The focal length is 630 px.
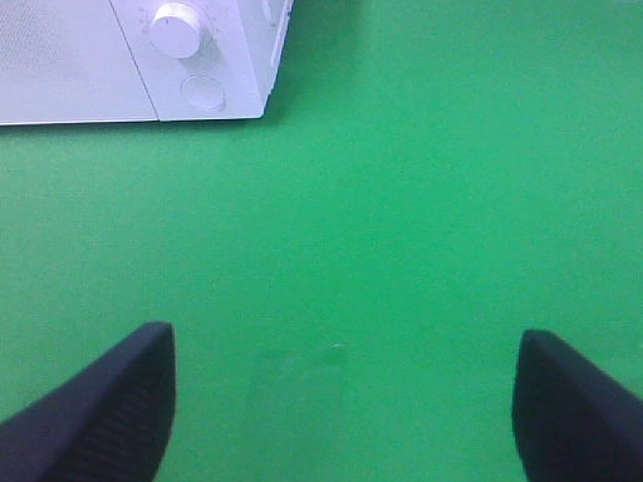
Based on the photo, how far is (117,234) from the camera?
485mm

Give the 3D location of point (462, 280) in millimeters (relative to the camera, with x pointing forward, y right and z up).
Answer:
(425, 96, -27)

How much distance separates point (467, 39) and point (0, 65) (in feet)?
1.326

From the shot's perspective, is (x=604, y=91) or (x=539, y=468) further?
(x=604, y=91)

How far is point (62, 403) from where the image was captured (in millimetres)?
89

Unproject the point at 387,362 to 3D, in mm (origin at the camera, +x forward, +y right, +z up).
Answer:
(395, 41, -75)

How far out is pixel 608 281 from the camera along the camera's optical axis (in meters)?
0.411

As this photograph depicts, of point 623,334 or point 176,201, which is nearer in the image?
point 623,334

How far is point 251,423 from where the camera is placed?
1.255 feet

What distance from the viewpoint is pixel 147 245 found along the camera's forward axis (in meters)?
0.475

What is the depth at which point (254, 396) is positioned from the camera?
1.288 ft

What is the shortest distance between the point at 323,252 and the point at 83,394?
363 millimetres

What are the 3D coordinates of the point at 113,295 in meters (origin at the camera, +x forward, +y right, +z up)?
(0.450, -0.145, -0.038)

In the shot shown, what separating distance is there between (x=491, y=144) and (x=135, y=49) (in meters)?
0.288

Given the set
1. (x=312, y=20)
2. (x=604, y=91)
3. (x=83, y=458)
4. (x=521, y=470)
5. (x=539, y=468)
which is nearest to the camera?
(x=83, y=458)

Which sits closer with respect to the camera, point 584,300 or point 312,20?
point 584,300

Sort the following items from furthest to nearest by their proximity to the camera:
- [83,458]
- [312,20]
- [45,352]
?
[312,20] → [45,352] → [83,458]

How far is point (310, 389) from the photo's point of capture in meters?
0.390

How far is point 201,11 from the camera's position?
1.476 feet

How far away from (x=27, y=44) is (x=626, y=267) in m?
0.465

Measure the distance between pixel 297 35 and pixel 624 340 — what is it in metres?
0.414

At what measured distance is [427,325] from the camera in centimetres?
40.7

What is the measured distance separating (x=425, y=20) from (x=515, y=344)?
0.362 metres
